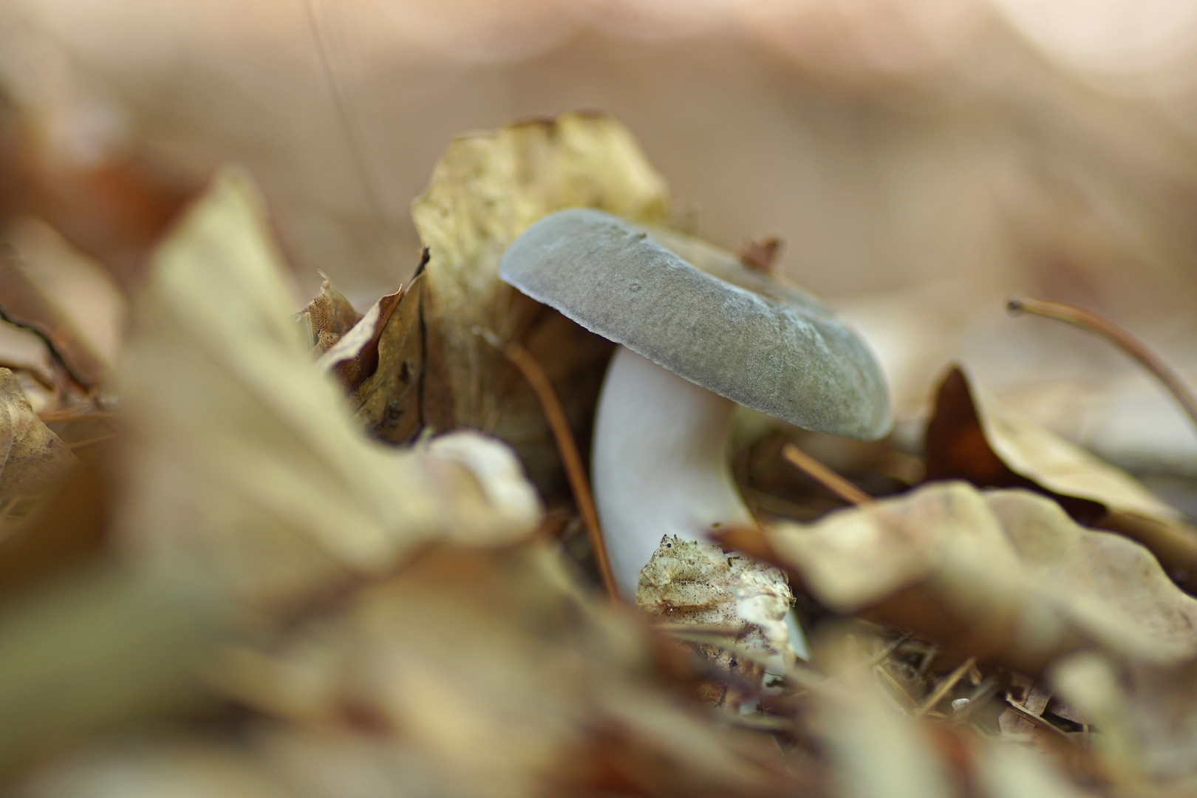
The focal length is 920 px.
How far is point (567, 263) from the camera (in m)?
0.127
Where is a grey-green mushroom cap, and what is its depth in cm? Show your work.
Location: (704, 320)
Endpoints: (521, 237), (887, 406)
Apparent size = sqrt((887 - 521)^2 + (406 - 237)^2) = 403 px
Actual size: about 5.4 cm
Depth = focal length * actual size / apparent size = 920 * 5.4 / 403 = 12.3 cm
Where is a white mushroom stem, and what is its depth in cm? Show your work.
Location: (662, 467)
Endpoints: (633, 352), (801, 656)
Apparent size = sqrt((801 - 633)^2 + (656 - 352)^2) = 347 px
Actual size: about 5.5 cm
Depth = focal length * actual size / apparent size = 920 * 5.5 / 347 = 14.6 cm
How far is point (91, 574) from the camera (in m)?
0.066
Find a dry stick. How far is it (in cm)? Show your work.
Location: (563, 448)
Endpoints: (488, 330), (618, 598)
Apparent size = sqrt((618 - 488)^2 + (598 - 330)^2) = 298 px
Actual size: about 5.0 cm
Depth = focal length * actual size / apparent size = 920 * 5.0 / 298 = 15.4 cm
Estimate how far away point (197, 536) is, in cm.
6.6
